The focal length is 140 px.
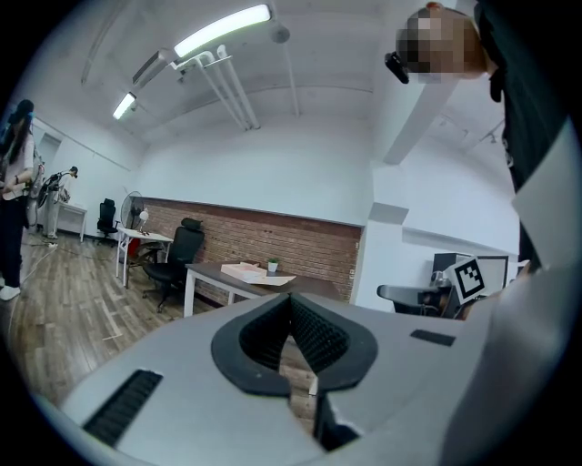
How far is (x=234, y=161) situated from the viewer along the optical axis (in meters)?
1.86

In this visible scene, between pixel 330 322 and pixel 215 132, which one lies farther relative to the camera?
pixel 215 132

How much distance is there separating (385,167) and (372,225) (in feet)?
2.19

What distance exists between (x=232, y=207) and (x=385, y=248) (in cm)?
191.0

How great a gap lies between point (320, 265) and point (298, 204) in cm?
75.8

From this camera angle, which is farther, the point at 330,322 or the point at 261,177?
the point at 261,177

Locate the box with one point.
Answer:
[244,269]

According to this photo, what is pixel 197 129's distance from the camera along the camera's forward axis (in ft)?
7.37

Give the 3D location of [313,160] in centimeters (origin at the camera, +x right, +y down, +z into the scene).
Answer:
(29.7, -88.1, 164.6)

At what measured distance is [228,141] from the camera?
197.2cm

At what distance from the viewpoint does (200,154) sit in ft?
6.73

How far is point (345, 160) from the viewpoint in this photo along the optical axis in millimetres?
1579

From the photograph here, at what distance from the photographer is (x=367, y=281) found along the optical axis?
4.067ft

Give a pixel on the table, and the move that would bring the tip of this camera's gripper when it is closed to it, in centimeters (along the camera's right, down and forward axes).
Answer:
(214, 271), offset (-61.7, 29.0, 88.0)

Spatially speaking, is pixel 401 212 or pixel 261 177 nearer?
pixel 401 212

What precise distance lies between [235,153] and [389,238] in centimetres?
236.6

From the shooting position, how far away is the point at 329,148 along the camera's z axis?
1640mm

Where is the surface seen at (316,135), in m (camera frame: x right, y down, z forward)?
(0.367, -1.336, 1.711)

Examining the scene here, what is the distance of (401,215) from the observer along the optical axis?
1205 mm
